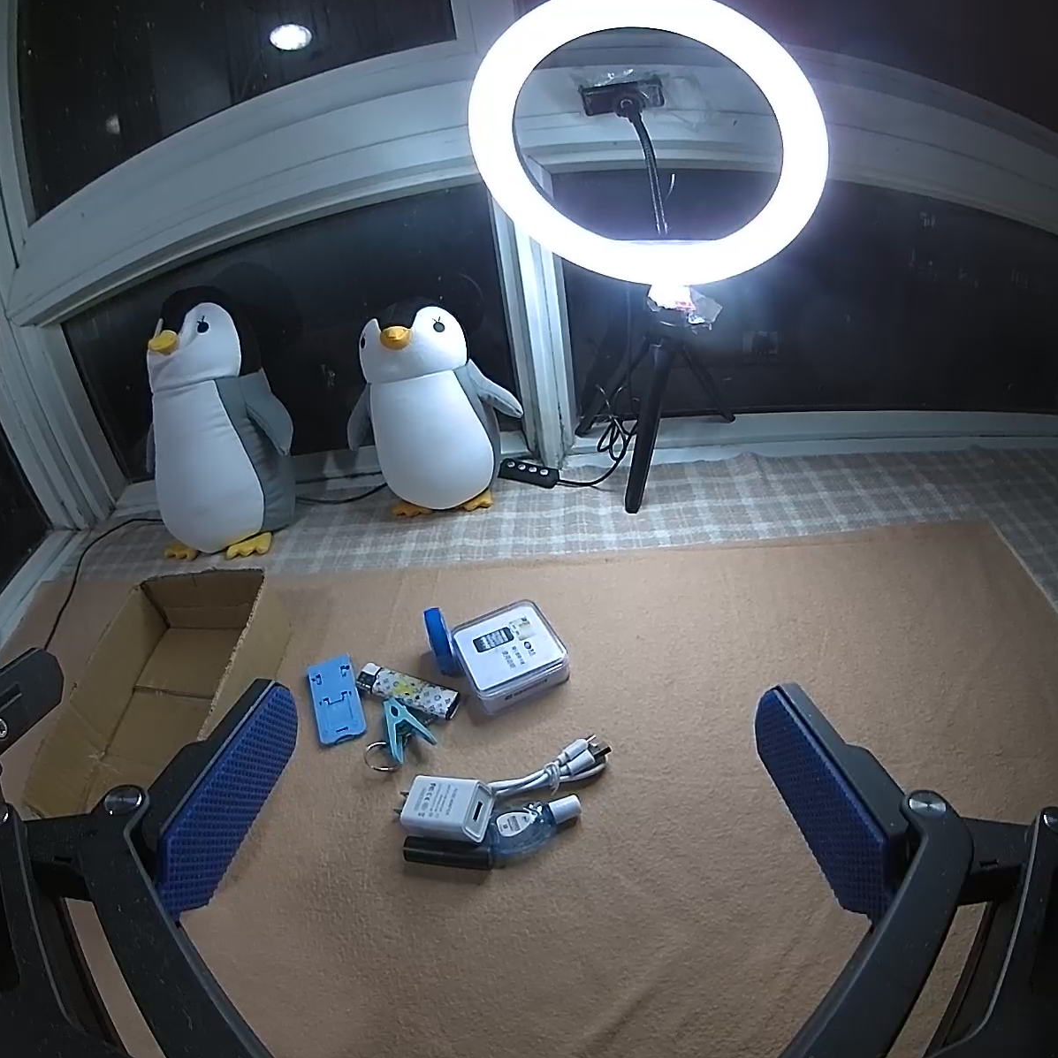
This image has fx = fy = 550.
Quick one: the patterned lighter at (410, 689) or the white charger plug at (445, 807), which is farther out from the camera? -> The patterned lighter
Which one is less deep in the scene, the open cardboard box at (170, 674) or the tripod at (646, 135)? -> The tripod
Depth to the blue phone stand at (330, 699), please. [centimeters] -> Approx. 38.2 cm
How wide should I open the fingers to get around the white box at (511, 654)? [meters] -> Approx. 0.069 m
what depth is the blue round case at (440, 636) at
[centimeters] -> Approx. 37.2 cm
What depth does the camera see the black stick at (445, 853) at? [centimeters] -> Approx. 27.2 cm
